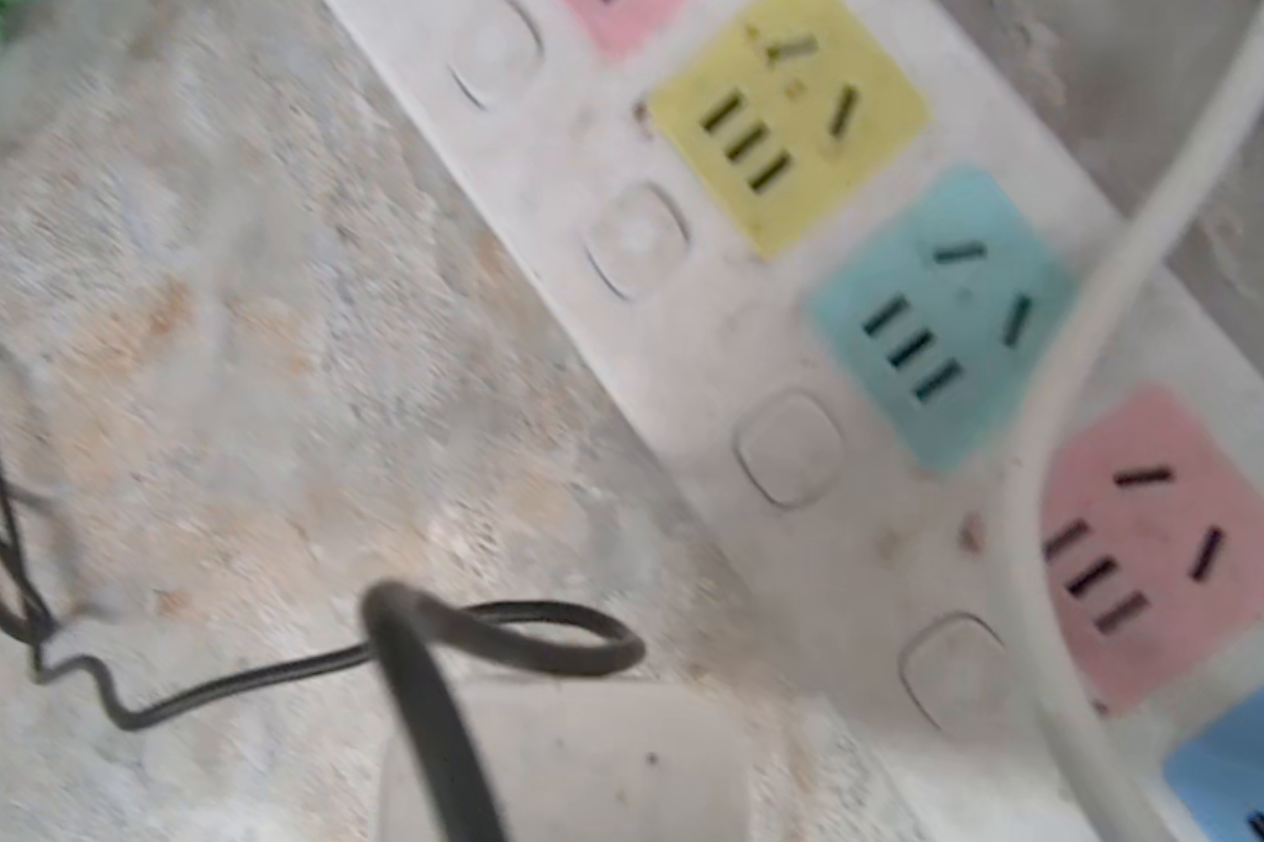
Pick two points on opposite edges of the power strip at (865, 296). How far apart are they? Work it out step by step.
Physical size ~ 7.8 cm
Edges: (657, 454), (1062, 149)
Size in pixels = sqrt((1062 - 657)**2 + (454 - 149)**2) = 507 px
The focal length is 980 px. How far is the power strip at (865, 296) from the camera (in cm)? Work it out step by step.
Distance from the camera = focal length * physical size / size in pixels = 980 * 7.8 / 507 = 15.1 cm
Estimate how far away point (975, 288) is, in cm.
15.5
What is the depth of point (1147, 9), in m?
0.176
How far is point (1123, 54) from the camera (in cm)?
17.7
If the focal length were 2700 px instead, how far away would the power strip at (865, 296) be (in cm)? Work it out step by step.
Distance from the camera = focal length * physical size / size in pixels = 2700 * 7.8 / 507 = 41.5 cm
